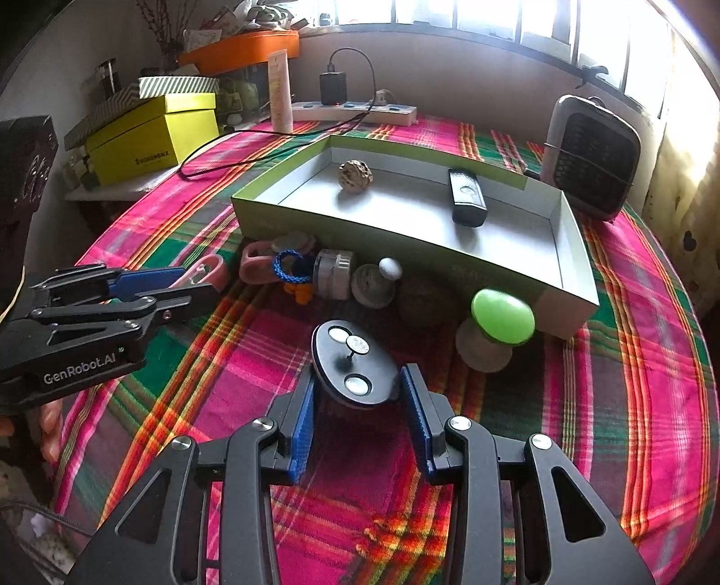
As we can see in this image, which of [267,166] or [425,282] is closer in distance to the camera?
[425,282]

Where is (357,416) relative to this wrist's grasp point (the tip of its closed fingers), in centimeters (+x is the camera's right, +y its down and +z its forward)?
(-0.1, 1.5, -1.2)

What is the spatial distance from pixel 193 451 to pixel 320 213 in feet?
0.43

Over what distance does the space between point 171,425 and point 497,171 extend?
0.31 m

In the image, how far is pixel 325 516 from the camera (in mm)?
88

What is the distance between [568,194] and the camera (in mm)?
229

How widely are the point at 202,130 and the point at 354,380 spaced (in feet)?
1.71

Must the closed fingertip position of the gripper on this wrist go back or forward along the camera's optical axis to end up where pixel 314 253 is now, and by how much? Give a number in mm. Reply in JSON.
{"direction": "forward", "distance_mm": 28}

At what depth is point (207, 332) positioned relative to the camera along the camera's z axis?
146 millimetres

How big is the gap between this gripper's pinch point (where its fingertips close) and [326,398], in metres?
0.02

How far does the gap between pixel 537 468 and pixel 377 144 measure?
0.28m

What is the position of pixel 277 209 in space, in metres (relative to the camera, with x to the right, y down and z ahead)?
(-0.050, -0.057, 0.161)

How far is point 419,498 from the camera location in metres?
0.09

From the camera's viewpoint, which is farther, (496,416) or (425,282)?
(425,282)

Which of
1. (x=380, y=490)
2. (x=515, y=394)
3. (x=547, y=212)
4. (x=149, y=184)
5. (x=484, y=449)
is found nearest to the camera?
(x=484, y=449)

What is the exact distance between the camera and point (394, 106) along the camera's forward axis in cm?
40.5

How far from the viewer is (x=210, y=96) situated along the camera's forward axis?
1.176 ft

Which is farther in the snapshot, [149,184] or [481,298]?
[149,184]

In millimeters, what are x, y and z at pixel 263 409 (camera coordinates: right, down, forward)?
(-45, 51, 118)

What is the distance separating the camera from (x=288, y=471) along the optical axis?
6.4 cm

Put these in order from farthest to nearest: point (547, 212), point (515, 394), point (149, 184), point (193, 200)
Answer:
point (149, 184) → point (193, 200) → point (547, 212) → point (515, 394)

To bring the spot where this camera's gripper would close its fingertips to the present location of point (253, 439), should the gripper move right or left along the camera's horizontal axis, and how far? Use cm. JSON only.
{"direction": "left", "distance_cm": 3.1}

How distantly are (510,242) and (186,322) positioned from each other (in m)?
0.24

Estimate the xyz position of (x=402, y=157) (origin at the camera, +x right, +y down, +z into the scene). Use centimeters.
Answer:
(4.4, -14.1, 24.2)

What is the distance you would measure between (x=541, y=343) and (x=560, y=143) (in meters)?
0.23

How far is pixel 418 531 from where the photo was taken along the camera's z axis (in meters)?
0.08

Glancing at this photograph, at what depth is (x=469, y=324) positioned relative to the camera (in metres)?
0.14
